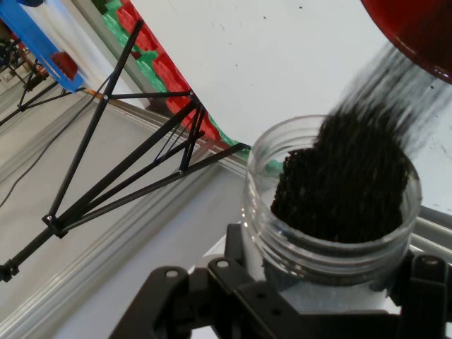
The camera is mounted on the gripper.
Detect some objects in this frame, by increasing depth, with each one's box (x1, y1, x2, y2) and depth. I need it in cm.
- red bowl: [362, 0, 452, 83], 25.3 cm
- black metal tripod: [0, 20, 249, 282], 95.4 cm
- red egg carton: [117, 1, 162, 51], 100.7 cm
- red egg carton: [153, 53, 190, 92], 107.9 cm
- green egg carton: [102, 1, 141, 52], 114.4 cm
- green egg carton: [136, 51, 167, 93], 120.7 cm
- red egg carton: [166, 97, 221, 141], 127.5 cm
- blue plastic object: [0, 0, 83, 92], 178.0 cm

